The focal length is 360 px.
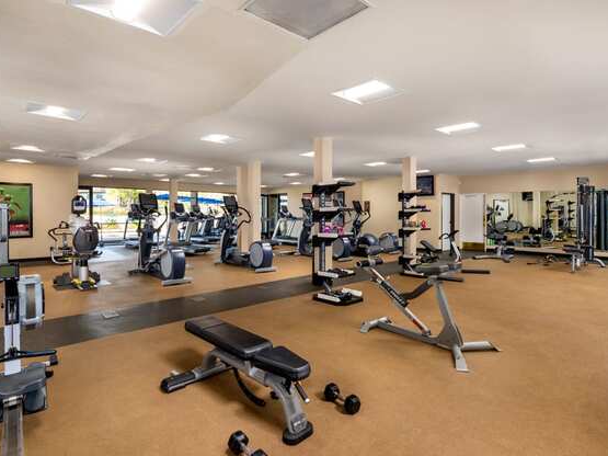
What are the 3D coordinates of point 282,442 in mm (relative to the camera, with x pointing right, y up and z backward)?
(-118, -1165, -1949)

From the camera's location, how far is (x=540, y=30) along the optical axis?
8.28ft

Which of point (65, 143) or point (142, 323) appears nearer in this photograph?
point (142, 323)

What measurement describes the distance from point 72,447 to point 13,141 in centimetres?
633

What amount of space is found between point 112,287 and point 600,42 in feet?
22.0

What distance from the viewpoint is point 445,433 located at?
6.58 ft

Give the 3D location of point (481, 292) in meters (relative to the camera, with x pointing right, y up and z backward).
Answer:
(2.80, -1.01, -5.54)

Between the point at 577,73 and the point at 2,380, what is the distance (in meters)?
5.15

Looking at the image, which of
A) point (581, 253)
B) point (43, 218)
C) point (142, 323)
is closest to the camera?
point (142, 323)

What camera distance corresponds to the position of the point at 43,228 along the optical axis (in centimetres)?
939

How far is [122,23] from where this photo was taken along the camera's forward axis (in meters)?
2.35

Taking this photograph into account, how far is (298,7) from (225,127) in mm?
3649

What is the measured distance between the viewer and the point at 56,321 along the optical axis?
4.09 meters

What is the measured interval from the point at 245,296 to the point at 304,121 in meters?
2.68

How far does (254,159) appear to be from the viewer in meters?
8.64

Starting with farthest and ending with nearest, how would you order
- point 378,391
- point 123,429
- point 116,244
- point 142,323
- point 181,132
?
1. point 116,244
2. point 181,132
3. point 142,323
4. point 378,391
5. point 123,429

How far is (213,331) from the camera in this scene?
8.58 feet

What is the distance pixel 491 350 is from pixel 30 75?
485 centimetres

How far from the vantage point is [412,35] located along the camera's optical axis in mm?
2620

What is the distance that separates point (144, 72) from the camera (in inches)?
126

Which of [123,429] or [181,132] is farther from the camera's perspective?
[181,132]

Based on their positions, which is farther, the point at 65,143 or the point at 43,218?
the point at 43,218

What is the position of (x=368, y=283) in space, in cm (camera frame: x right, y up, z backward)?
(114, -97, -626)
